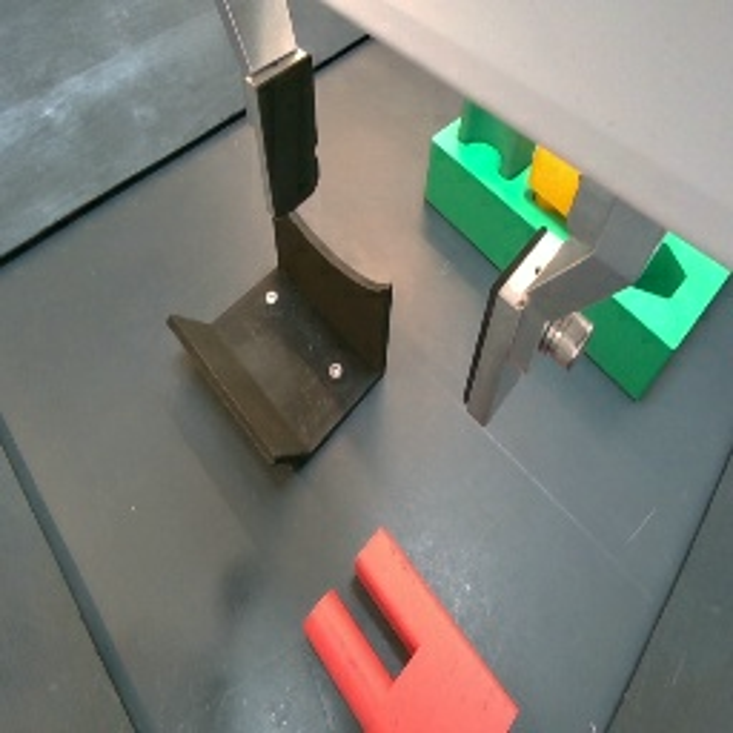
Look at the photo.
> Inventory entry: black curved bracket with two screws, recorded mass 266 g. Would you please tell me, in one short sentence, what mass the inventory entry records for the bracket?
The recorded mass is 266 g.
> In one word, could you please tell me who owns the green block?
Unknown
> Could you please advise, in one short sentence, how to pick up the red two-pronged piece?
Grip it gently but firmly across its solid body, rather than by one of its prongs.
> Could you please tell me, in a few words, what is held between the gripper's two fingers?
Nothing between the fingers
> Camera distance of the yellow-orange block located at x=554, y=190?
Approx. 0.336 metres
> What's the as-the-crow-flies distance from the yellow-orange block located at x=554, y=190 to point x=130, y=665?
Approx. 0.369 metres
